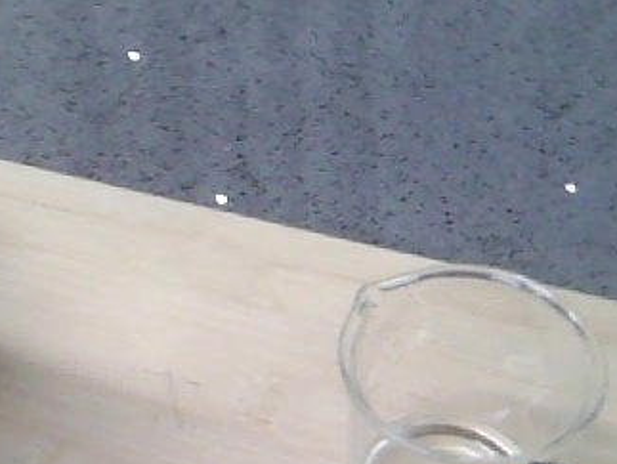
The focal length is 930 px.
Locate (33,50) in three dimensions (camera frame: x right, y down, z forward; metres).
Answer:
(-0.121, -0.080, 0.407)

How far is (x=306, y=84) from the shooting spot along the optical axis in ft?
1.256

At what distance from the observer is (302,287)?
277 millimetres

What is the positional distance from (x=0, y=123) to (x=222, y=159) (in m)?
0.095

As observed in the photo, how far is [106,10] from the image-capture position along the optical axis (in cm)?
42.9

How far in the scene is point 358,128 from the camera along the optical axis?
0.362 m

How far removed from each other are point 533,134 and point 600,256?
0.064 meters

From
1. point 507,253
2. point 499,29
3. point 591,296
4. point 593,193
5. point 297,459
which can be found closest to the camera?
point 297,459

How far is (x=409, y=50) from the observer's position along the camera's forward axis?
0.399 m

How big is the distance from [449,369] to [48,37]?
25.4cm

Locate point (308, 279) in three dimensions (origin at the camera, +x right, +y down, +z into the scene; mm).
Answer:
(0, 14, 279)

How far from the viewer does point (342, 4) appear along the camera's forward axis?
427 millimetres

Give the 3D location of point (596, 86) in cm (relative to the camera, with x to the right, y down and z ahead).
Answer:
(10.9, -5.5, 37.8)

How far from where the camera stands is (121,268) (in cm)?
28.3

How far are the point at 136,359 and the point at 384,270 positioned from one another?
7.8 centimetres

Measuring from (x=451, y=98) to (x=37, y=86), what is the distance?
0.169 m

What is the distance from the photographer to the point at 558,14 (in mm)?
416

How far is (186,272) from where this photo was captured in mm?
282

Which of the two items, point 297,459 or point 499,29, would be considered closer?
point 297,459

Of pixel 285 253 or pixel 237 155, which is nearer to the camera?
pixel 285 253

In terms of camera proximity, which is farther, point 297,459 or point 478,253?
point 478,253

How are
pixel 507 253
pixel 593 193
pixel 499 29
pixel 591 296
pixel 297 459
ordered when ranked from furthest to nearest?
1. pixel 499 29
2. pixel 593 193
3. pixel 507 253
4. pixel 591 296
5. pixel 297 459

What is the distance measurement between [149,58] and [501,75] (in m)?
0.144
